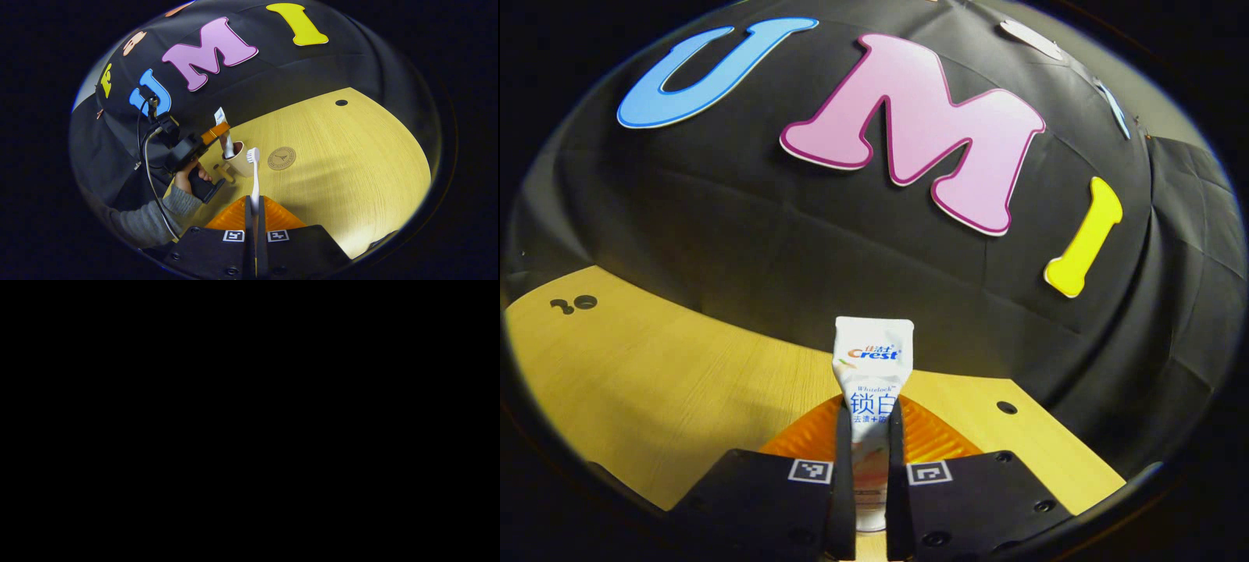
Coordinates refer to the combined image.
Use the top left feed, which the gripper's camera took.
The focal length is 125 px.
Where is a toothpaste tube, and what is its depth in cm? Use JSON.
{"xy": [227, 145], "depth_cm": 31.6}
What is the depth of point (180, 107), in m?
0.576
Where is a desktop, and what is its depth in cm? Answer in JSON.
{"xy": [349, 167], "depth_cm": 20.7}
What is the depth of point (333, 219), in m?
0.150
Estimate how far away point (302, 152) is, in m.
0.323
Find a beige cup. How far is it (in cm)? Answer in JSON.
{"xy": [240, 161], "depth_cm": 30.9}
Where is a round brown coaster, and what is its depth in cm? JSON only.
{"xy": [281, 157], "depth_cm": 34.7}
